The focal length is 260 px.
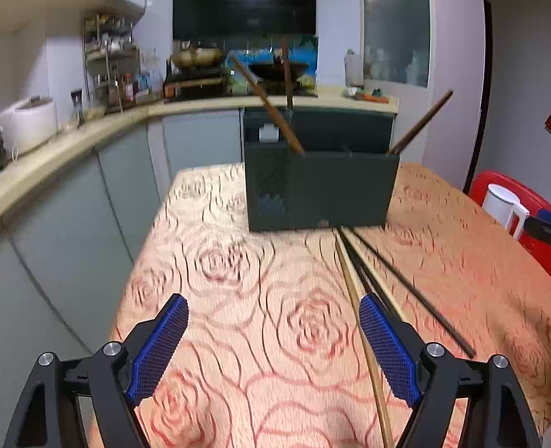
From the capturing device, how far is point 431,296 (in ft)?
0.825

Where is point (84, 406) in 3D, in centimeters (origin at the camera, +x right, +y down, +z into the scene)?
(-52.8, 50.0, 41.8)

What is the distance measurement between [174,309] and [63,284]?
63.3cm

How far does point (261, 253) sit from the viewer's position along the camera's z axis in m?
0.321

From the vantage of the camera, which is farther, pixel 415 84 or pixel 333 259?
pixel 415 84

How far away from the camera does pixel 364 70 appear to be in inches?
54.65

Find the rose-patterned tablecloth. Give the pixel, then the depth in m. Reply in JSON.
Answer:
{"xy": [239, 271], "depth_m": 0.293}

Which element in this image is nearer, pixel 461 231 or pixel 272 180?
pixel 272 180

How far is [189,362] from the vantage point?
0.192 meters

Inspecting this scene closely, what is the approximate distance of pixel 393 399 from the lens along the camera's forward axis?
6.23 inches

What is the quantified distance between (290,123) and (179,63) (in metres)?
1.141

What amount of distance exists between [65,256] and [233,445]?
638mm

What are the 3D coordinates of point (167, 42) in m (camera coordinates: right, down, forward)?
(-0.686, -1.169, 1.233)

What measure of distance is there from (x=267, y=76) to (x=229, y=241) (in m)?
1.119

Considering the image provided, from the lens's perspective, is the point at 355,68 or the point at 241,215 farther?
the point at 355,68

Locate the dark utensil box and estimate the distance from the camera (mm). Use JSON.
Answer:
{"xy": [320, 189], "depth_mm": 327}

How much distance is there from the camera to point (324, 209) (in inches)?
13.62

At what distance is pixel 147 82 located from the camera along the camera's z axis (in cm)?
129.0

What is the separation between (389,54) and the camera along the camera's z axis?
104.2 cm
